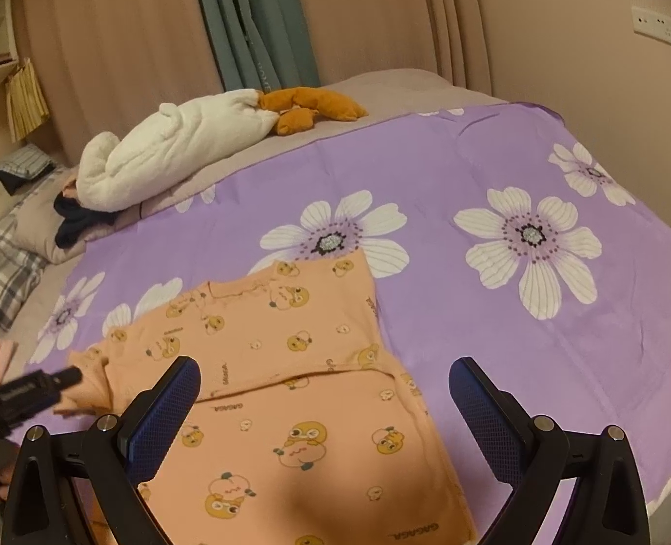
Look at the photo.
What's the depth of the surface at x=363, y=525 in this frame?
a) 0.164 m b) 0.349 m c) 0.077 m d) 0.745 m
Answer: a
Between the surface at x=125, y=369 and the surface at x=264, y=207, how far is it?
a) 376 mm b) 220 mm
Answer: a
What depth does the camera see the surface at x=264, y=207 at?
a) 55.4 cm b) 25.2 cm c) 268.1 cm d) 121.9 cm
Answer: a
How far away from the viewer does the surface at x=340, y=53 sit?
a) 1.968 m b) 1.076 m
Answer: b
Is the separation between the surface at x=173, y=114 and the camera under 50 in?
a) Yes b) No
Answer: a
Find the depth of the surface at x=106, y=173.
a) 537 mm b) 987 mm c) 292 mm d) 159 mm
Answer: a
